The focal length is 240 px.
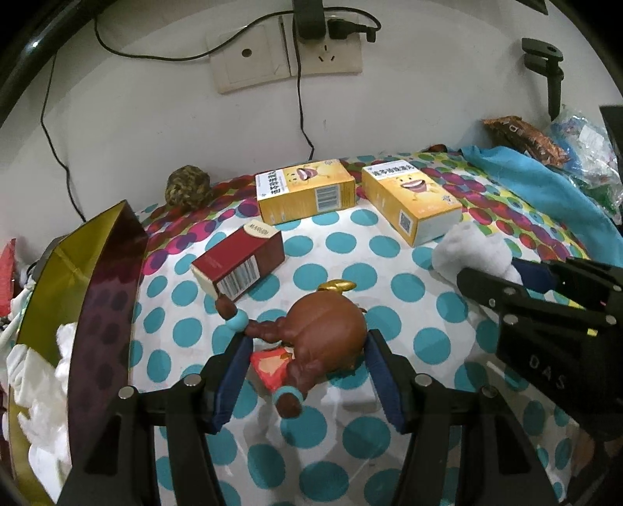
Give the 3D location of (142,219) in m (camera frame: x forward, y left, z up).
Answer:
(0.265, 0.226, 0.067)

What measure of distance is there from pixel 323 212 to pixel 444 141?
0.822 ft

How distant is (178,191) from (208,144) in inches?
3.22

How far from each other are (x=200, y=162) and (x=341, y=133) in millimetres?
186

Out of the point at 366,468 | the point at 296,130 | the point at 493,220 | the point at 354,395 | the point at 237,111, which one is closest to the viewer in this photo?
the point at 366,468

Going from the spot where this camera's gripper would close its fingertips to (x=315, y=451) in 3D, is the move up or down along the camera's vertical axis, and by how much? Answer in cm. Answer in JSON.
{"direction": "down", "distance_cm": 5.7}

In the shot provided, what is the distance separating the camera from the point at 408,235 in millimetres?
172

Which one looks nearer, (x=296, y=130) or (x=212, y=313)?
(x=212, y=313)

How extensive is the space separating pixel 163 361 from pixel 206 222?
14.8cm

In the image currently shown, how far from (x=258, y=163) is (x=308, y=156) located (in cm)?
6.6

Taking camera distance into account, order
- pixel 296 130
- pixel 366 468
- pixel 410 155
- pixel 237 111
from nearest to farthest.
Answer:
pixel 366 468 < pixel 237 111 < pixel 296 130 < pixel 410 155

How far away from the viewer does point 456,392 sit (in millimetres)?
66

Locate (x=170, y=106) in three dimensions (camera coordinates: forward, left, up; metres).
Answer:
(0.201, 0.164, 0.194)

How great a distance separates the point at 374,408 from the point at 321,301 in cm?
6.4

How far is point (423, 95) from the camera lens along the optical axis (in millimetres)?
229

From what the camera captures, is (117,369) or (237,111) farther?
(237,111)

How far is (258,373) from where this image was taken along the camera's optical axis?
10.3cm

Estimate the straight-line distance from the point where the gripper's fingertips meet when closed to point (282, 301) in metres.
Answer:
0.03

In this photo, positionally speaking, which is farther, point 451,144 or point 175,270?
point 451,144

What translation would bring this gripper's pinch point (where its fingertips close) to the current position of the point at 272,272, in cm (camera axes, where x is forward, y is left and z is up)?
(4.5, 2.6, 3.2)

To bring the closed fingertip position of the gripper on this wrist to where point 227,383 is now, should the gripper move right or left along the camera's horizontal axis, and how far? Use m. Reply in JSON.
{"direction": "left", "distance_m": 0.029}

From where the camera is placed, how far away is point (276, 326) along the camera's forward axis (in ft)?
0.37

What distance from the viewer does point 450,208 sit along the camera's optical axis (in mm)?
156

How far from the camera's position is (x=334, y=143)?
278mm

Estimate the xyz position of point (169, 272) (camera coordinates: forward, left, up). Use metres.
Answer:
(0.189, 0.124, -0.004)

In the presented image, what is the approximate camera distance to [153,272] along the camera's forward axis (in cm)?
19.3

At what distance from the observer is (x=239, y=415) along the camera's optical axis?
108 mm
